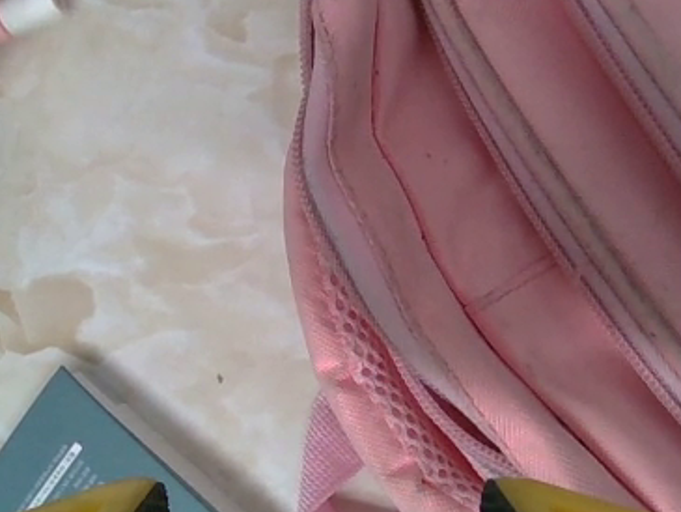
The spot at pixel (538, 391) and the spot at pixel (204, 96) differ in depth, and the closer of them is the spot at pixel (538, 391).
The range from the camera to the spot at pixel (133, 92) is twenty-three centimetres.
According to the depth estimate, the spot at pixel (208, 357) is twenty-two centimetres from the camera.
